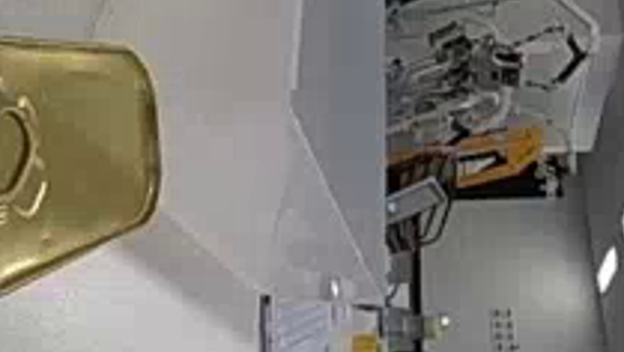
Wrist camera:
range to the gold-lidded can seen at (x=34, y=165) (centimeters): 14.9
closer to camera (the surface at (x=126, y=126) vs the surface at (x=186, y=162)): surface at (x=126, y=126)
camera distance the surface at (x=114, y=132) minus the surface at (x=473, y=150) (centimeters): -543.9
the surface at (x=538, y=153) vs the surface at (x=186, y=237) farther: surface at (x=538, y=153)
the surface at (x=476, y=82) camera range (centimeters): 420.9
